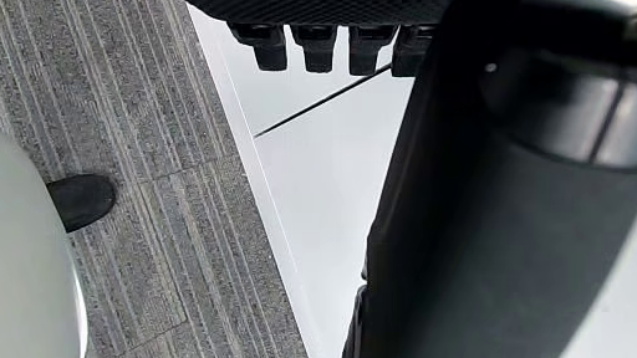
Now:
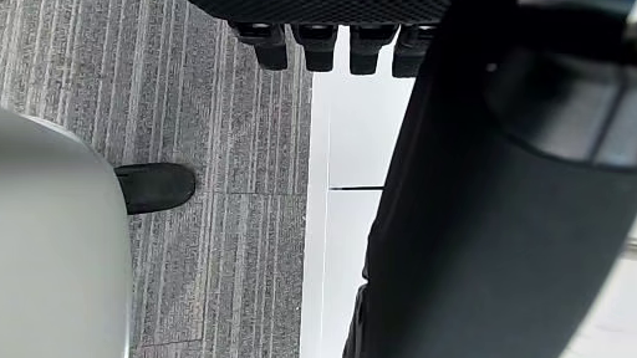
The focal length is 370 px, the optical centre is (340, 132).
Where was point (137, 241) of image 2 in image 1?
[78, 260]
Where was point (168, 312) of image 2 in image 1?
[142, 310]
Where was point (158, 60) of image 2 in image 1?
[10, 69]
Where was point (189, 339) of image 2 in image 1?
[175, 325]
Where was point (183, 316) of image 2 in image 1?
[159, 307]
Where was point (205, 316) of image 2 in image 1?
[182, 299]
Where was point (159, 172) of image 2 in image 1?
[67, 188]
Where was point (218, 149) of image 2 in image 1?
[123, 140]
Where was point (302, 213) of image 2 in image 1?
[240, 170]
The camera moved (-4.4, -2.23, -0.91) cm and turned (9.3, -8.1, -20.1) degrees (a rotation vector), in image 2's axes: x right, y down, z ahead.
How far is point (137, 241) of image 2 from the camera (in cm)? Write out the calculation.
In image 1: (78, 260)
Lens distortion: small
Without the rotation = (78, 260) rotated by (-9.3, 8.1, 20.1) degrees = (103, 227)
Disparity in x = 103 - 137 = -34 px
Pixels from centre = 103 - 340 = -237 px
Depth = (focal length * move right - pixels from centre * move ahead) / disparity = (370 * (-4.4) - (-237) * (-0.91)) / (-34) = (-1628 - 215.67) / (-34) = -1843.67 / (-34) = 54.2 cm
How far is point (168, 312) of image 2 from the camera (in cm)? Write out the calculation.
In image 1: (142, 310)
Lens distortion: small
Without the rotation = (142, 310) rotated by (-9.3, 8.1, 20.1) degrees = (134, 299)
Disparity in x = 134 - 168 = -34 px
Pixels from centre = 134 - 340 = -206 px
Depth = (focal length * move right - pixels from centre * move ahead) / disparity = (370 * (-4.4) - (-206) * (-0.91)) / (-34) = (-1628 - 187.46) / (-34) = -1815.46 / (-34) = 53.4 cm
